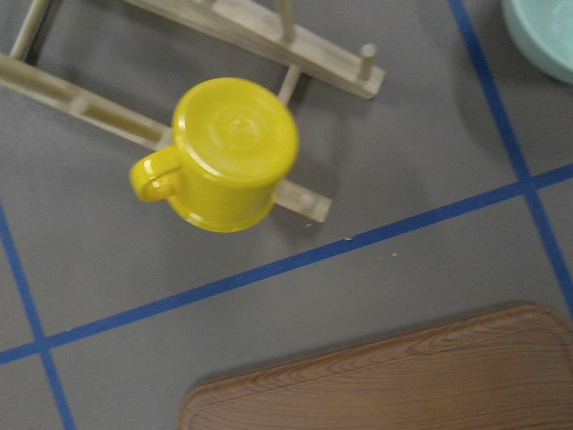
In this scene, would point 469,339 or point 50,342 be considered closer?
point 469,339

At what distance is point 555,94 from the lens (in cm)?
30.0

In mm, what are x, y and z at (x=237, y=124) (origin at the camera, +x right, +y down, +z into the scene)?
(-26, -49, 218)

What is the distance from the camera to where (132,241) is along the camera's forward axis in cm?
33.3

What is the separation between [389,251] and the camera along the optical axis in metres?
0.312

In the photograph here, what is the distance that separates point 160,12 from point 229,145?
181 mm

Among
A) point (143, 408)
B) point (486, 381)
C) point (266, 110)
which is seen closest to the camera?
point (266, 110)

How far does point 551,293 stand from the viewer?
30.0 centimetres

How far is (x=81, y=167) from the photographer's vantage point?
337 millimetres

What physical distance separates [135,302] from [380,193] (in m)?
0.210

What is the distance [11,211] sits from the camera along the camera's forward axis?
13.54 inches

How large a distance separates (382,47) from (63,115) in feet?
0.853

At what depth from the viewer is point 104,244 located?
1.101 feet

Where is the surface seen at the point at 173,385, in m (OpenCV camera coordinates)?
(-0.090, 0.134, 0.329)

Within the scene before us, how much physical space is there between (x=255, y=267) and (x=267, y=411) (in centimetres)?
10.6

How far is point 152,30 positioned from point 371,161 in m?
0.202

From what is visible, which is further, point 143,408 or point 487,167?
point 143,408

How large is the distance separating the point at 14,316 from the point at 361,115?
32.6 centimetres

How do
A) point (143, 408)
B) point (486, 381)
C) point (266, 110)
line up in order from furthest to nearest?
1. point (143, 408)
2. point (486, 381)
3. point (266, 110)

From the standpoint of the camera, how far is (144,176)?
0.222m

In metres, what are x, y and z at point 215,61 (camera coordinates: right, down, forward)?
(-0.056, -0.121, 0.324)

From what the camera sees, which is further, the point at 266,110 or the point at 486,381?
the point at 486,381

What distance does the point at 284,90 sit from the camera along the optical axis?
31.0 centimetres
